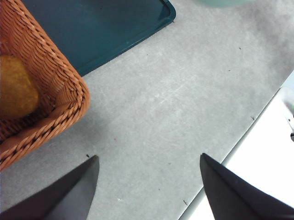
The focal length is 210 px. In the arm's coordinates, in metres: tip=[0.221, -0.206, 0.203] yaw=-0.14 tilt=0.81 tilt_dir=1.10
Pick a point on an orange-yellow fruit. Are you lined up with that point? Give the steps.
Orange-yellow fruit: pixel (14, 91)
Going straight down, the gripper lands at: (108, 181)
Gap right in the image ≈ -0.114 m
Gap up in the image ≈ 0.085 m
Image right, in the arm's axes = (cos(yaw), sin(yaw)) = (cos(-0.14), sin(-0.14)) = (0.990, -0.140)
Image up, in the arm's axes = (-sin(yaw), cos(yaw)) = (0.140, 0.990)
Move = gap right × image right + gap up × image up = -0.114 × (0.990, -0.140) + 0.085 × (0.140, 0.990) = (-0.101, 0.100) m
Target = tip + move = (0.221, -0.206) + (-0.101, 0.100) = (0.120, -0.106) m
Distance to move = √((-0.101)² + 0.100²) = 0.142 m
Lined up (within 0.02 m)? 0.142 ≥ 0.02, so no
